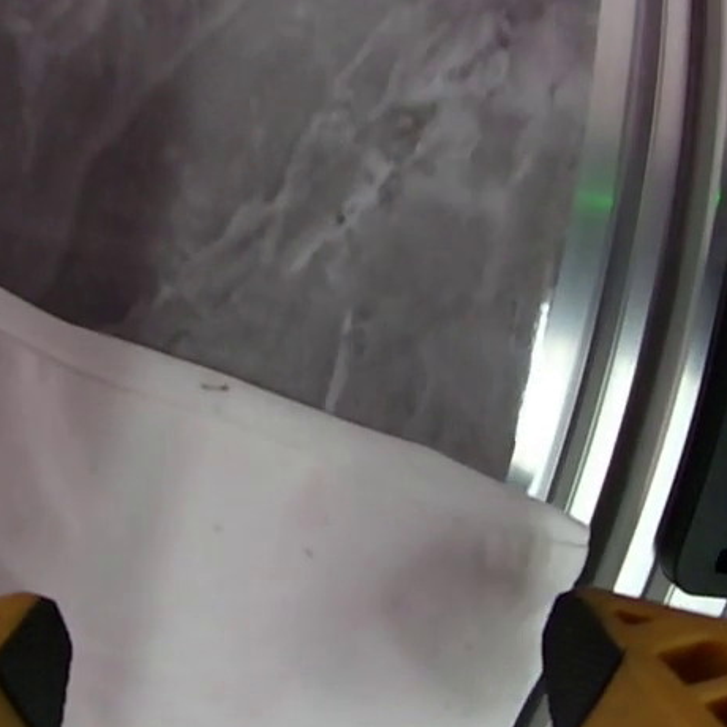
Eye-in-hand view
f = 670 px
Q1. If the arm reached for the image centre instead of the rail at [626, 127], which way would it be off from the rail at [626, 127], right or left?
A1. Left.

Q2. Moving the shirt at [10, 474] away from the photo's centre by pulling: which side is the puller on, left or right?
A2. Left.

